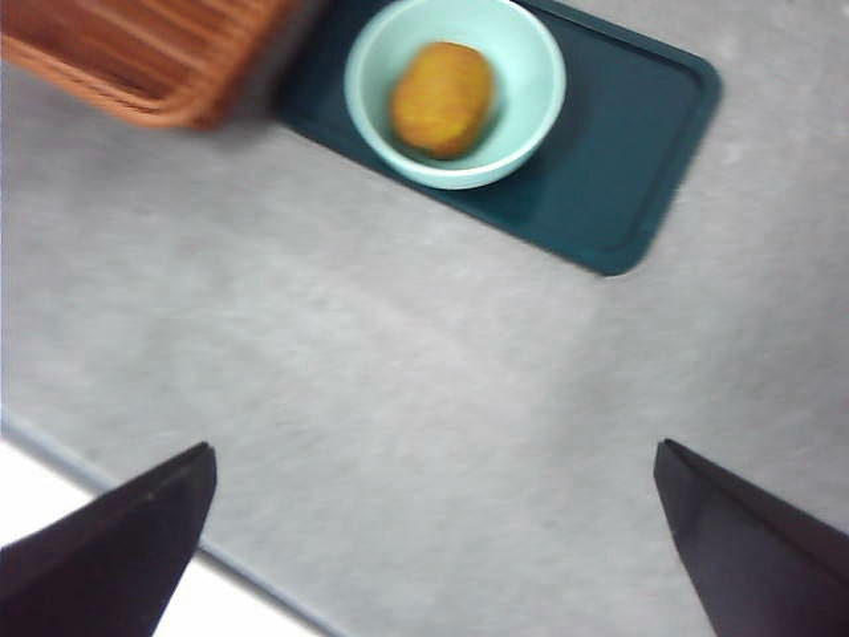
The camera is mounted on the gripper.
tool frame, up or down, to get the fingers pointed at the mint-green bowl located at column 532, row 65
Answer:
Up.
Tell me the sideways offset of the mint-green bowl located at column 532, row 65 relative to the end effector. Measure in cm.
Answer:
Right by 5.8 cm.
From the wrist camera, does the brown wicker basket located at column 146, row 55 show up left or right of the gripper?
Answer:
Left.
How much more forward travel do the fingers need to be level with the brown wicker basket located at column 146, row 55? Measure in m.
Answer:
0.353 m.
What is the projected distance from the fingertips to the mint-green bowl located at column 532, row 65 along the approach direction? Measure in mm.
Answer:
287 mm.
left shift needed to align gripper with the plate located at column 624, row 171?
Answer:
No.
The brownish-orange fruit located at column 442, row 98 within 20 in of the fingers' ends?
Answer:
Yes.
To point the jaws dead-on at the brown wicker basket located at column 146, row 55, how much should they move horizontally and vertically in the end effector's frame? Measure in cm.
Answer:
Left by 20.1 cm, then up by 9.1 cm.
